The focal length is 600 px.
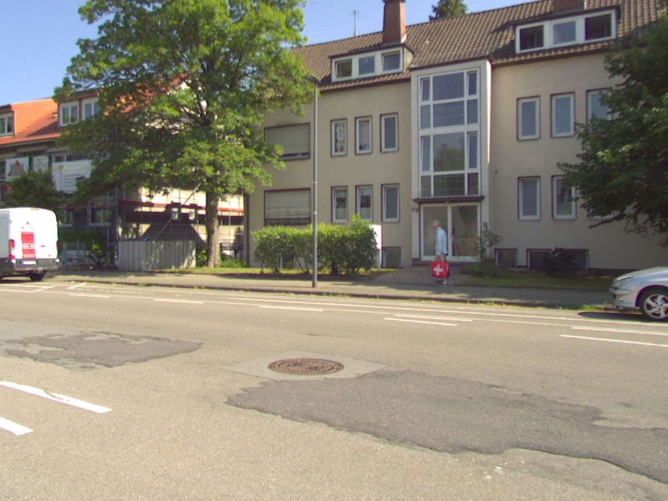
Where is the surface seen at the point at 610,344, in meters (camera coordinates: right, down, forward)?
(3.63, 1.20, 8.52)

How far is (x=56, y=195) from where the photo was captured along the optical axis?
2837cm

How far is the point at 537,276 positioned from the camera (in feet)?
66.4

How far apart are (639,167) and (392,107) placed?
1134 cm

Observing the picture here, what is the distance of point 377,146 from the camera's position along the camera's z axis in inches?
979

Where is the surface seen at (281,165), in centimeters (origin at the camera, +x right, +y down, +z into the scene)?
(-239, -374, 2680)

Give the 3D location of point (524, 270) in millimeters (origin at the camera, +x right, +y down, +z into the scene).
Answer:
(6646, 680, 22210)

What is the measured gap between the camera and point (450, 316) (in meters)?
11.6

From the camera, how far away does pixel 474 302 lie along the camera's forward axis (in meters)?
14.4

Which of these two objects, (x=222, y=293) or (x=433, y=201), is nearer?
(x=222, y=293)

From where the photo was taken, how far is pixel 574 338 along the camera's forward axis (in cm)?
894

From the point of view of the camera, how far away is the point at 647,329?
1017 cm

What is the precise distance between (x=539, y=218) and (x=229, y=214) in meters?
22.4

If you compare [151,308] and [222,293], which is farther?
[222,293]

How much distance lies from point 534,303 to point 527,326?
3.80 meters

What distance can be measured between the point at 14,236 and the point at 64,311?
9.01 m

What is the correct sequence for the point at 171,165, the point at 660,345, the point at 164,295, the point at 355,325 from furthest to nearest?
the point at 171,165 → the point at 164,295 → the point at 355,325 → the point at 660,345

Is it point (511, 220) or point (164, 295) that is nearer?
point (164, 295)

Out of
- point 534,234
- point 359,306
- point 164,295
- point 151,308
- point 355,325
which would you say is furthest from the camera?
point 534,234

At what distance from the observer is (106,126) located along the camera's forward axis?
24.1 m

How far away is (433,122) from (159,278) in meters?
11.6

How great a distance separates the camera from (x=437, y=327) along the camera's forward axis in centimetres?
992

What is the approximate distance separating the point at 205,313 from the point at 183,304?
208cm
